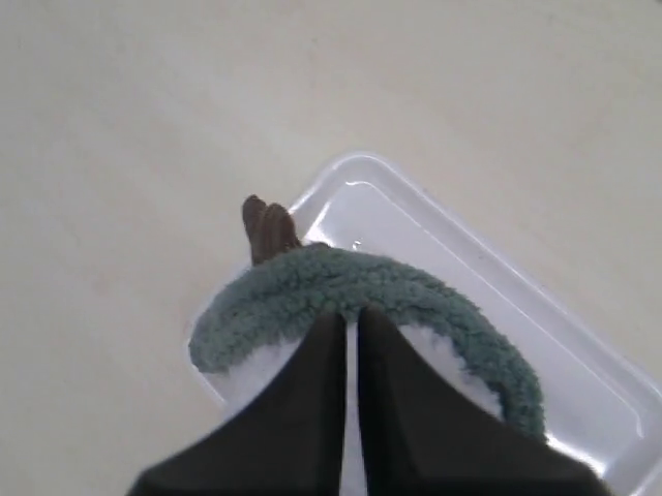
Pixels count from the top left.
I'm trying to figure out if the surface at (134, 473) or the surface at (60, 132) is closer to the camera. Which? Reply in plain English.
Pretty sure it's the surface at (134, 473).
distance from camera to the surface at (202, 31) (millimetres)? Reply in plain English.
Close to 383mm.
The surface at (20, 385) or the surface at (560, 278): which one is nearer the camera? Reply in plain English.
The surface at (560, 278) is closest.
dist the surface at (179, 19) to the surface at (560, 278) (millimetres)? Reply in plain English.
~326mm
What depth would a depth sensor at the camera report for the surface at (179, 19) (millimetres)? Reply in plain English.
It's roughly 388mm from the lens.
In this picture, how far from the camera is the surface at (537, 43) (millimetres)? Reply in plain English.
About 340mm.
